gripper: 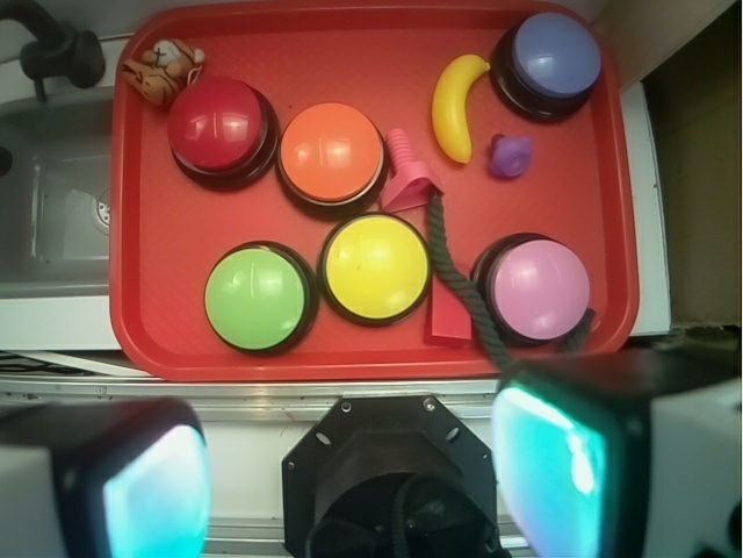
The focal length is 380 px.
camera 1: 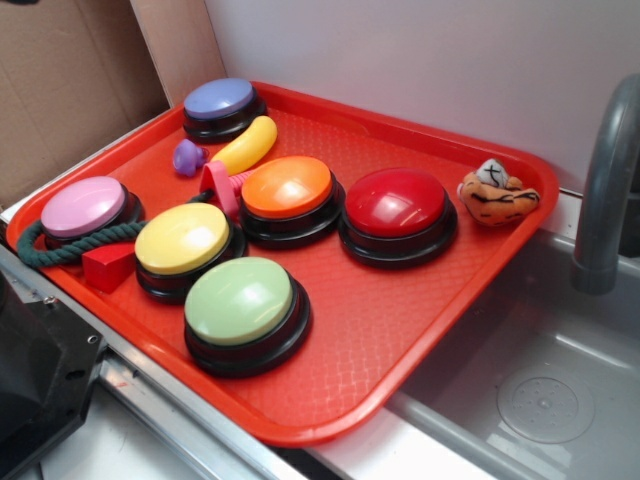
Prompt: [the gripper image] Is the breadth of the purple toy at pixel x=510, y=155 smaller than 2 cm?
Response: no

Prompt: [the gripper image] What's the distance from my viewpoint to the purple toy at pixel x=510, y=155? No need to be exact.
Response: 28 cm

